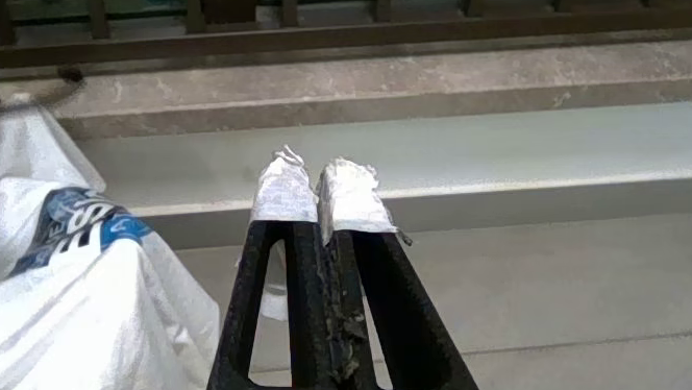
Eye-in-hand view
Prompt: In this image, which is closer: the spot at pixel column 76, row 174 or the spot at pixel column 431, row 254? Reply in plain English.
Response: Comparing the spot at pixel column 76, row 174 with the spot at pixel column 431, row 254, the nearer to the camera is the spot at pixel column 76, row 174.

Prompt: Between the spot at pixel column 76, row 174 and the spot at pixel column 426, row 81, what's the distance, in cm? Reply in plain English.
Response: The spot at pixel column 426, row 81 lies at a distance from the spot at pixel column 76, row 174 of about 46.5 centimetres.

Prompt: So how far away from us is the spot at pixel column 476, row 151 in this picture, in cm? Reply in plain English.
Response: The distance between the lens and the spot at pixel column 476, row 151 is 100.4 centimetres.

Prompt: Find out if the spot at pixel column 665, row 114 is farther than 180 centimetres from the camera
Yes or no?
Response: no

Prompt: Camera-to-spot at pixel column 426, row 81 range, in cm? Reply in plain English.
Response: From the lens, the spot at pixel column 426, row 81 is about 91.3 centimetres away.

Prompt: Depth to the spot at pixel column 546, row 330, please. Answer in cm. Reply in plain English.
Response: The picture puts the spot at pixel column 546, row 330 at a depth of 95.1 centimetres.

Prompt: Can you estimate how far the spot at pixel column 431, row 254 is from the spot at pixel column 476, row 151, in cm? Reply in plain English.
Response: The spot at pixel column 476, row 151 and the spot at pixel column 431, row 254 sit about 16.7 centimetres from each other.

